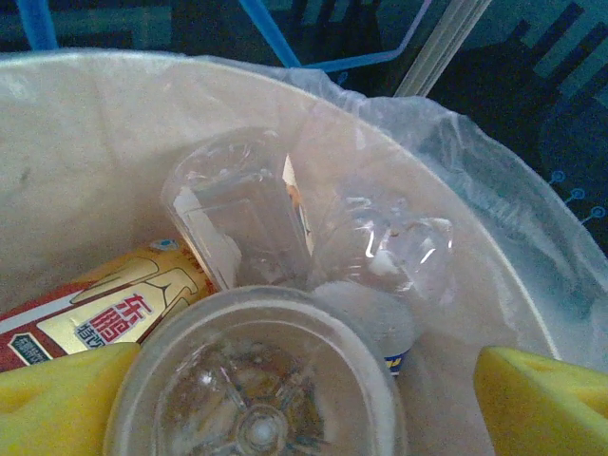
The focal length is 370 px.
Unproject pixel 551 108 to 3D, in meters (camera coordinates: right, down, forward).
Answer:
(0.357, -0.171, 0.527)

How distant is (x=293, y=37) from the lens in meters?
0.407

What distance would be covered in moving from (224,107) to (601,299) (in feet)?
0.587

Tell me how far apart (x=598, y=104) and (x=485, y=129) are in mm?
153

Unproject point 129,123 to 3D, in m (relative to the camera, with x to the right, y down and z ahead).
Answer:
(-0.085, -0.051, 0.179)

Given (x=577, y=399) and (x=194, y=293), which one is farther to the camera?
(x=194, y=293)

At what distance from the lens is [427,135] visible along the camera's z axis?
17.1 cm

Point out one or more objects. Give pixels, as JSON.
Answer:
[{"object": "clear bag", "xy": [494, 190]}, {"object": "clear bottle", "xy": [252, 381]}]

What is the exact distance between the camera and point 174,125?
7.45 inches

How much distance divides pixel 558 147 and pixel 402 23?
29.2 cm

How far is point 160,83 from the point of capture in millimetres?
169

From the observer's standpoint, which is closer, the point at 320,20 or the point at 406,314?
the point at 406,314

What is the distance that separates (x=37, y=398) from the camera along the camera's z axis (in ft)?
0.214

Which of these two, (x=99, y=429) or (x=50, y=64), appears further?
(x=50, y=64)

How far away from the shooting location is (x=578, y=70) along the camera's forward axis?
488 mm

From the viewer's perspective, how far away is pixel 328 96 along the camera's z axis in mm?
180

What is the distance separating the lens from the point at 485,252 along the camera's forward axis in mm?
162

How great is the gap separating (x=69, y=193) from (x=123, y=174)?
0.092 ft
